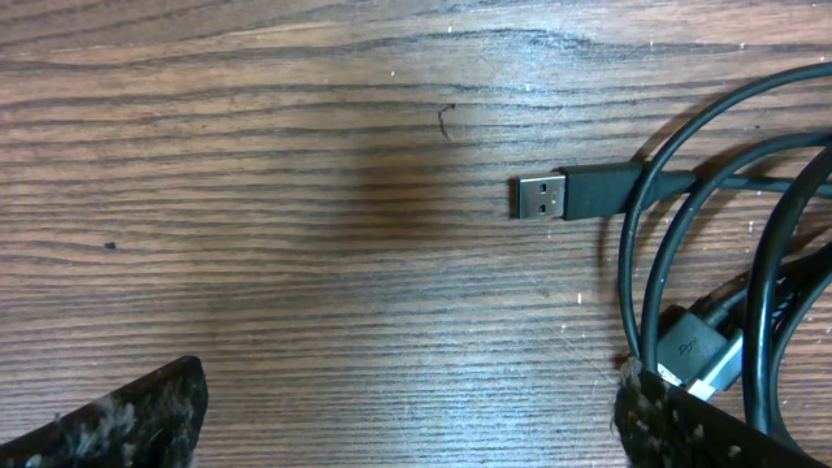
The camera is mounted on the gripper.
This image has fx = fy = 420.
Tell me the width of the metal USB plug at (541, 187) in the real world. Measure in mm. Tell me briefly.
Approximately 14 mm.

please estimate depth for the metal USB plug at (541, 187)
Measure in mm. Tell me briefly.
Close to 121 mm.

